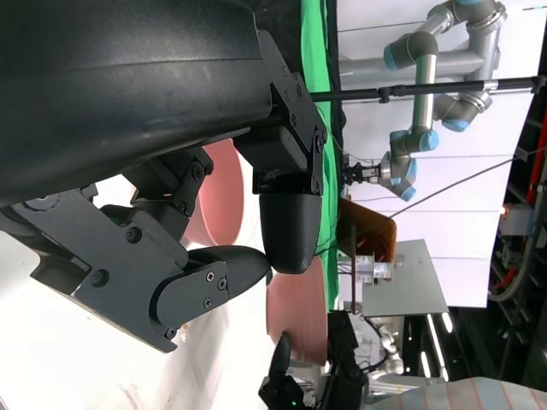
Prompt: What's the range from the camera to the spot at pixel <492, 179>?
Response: Roughly 82.2 inches.

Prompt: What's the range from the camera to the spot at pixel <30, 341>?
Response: Roughly 7.3 inches.

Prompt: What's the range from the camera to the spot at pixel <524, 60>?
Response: Roughly 71.3 inches.

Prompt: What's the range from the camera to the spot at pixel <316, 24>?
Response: Roughly 33.7 inches.

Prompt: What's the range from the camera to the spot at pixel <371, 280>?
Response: Roughly 45.1 inches.

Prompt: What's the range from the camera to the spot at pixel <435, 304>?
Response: Roughly 56.6 inches.

